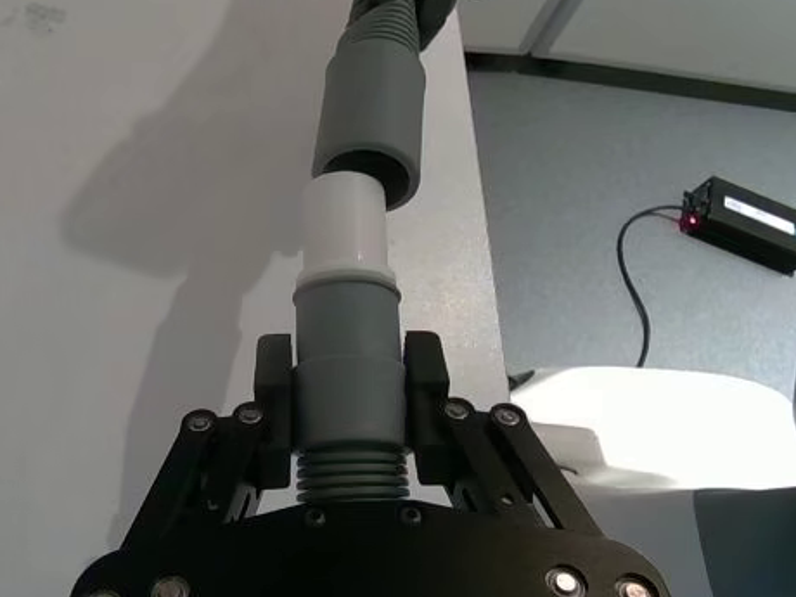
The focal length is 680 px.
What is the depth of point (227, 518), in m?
0.12
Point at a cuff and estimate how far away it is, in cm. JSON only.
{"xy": [372, 121], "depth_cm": 17.7}
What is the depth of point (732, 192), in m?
1.25
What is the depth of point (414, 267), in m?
0.30
